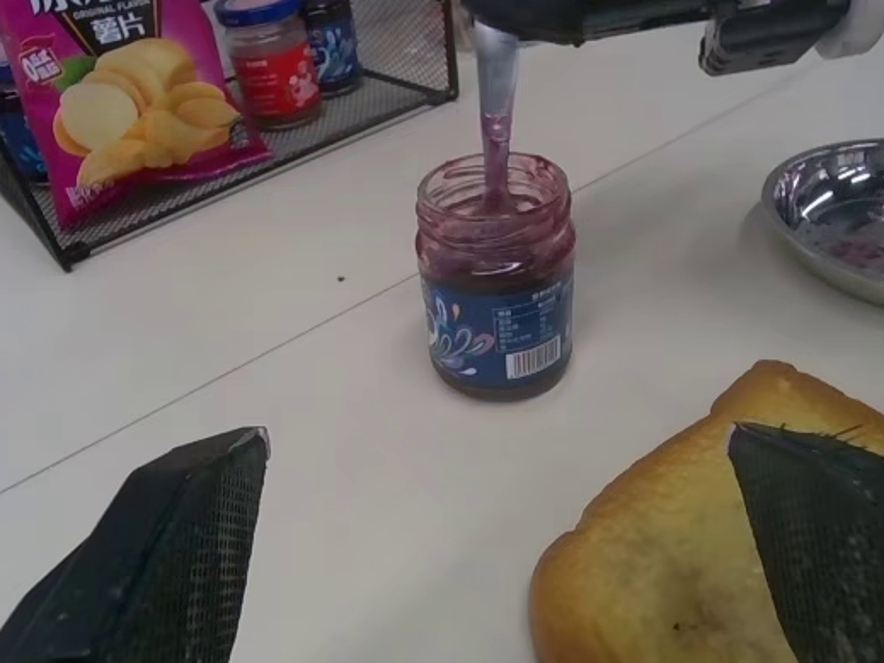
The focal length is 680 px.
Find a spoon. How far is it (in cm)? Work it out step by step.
Location: (493, 103)
Endpoints: (494, 29), (507, 170)
Apparent span = √((507 - 494)² + (170 - 29)²) = 142 px
True span ≈ 4.5 cm
Distance from the camera = focal length × true span / apparent span = 680 × 4.5 / 142 = 21.5 cm
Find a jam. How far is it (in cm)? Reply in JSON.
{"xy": [493, 287], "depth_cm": 22.8}
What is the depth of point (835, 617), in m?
0.075
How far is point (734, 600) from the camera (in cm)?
17.5
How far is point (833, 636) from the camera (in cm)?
7.5
